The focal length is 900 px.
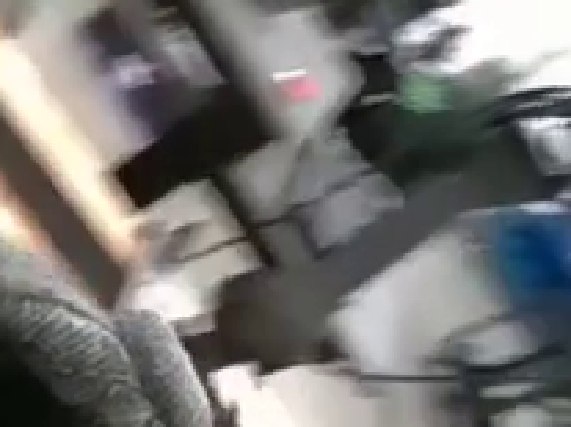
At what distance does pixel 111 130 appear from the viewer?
3.302 metres

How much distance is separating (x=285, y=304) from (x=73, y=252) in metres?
0.194

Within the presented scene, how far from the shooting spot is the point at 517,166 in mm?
853

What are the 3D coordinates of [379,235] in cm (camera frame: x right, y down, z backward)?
(7.8, 2.1, -83.7)

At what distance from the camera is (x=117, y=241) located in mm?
887

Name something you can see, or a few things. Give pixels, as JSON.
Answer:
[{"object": "grey hat", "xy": [122, 398]}]

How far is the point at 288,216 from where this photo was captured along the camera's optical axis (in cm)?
120.9

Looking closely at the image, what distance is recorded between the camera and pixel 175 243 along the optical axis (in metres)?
0.979

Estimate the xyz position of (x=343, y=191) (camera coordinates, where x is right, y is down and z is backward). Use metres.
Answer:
(0.074, -0.028, -1.333)

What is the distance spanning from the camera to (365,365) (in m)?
1.270

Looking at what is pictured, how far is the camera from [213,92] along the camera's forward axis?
1143 mm

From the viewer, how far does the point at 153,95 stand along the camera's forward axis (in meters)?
3.398
